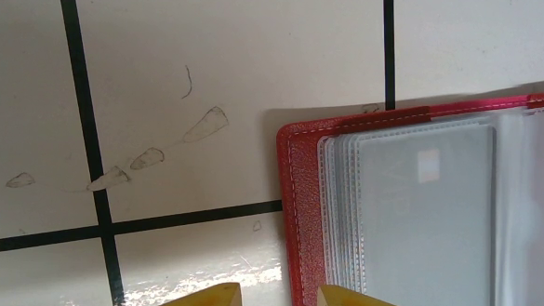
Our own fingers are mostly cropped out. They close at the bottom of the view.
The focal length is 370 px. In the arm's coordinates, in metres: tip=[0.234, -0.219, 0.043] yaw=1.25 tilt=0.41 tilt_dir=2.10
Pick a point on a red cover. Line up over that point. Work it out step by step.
Red cover: at (298, 138)
Where the gripper would land: (250, 251)
Offset right in the image ≈ 0.014 m
Offset up in the image ≈ 0.040 m
Image right, in the arm's axes = (cos(yaw), sin(yaw)) = (cos(1.25), sin(1.25)) = (0.315, 0.949)
Image up, in the arm's axes = (-sin(yaw), cos(yaw)) = (-0.949, 0.315)
Move = offset right * image right + offset up * image up = 0.014 * (0.315, 0.949) + 0.040 * (-0.949, 0.315) = (-0.034, 0.026) m
Target = tip + move = (0.234, -0.219) + (-0.034, 0.026) = (0.200, -0.193) m
Distance to move = sqrt((-0.034)^2 + 0.026^2) = 0.043 m
Lined up before moving (within 0.02 m)? 0.043 >= 0.02, so no
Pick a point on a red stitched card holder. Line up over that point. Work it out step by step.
Red stitched card holder: at (527, 130)
Where the gripper would land: (250, 251)
Offset right in the image ≈ 0.102 m
Offset up in the image ≈ 0.040 m
Image right, in the arm's axes = (cos(yaw), sin(yaw)) = (cos(1.25), sin(1.25)) = (0.315, 0.949)
Image up, in the arm's axes = (-sin(yaw), cos(yaw)) = (-0.949, 0.315)
Move = offset right * image right + offset up * image up = 0.102 * (0.315, 0.949) + 0.040 * (-0.949, 0.315) = (-0.006, 0.109) m
Target = tip + move = (0.234, -0.219) + (-0.006, 0.109) = (0.228, -0.110) m
Distance to move = sqrt((-0.006)^2 + 0.109^2) = 0.109 m
Lined up before moving (within 0.02 m)? 0.109 >= 0.02, so no
